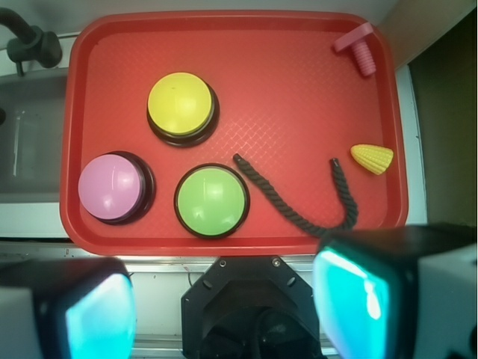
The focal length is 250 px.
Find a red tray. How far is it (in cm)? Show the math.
Location: (297, 102)
Edge pixels: (64, 133), (401, 133)
Size in the image = 401 - 64 = 337 px
Real size: about 40.5 cm
Depth = focal length * real size / size in the image = 250 * 40.5 / 337 = 30.0 cm
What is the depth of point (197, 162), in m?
0.293
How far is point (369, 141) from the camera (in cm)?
30.1
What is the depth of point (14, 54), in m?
0.274
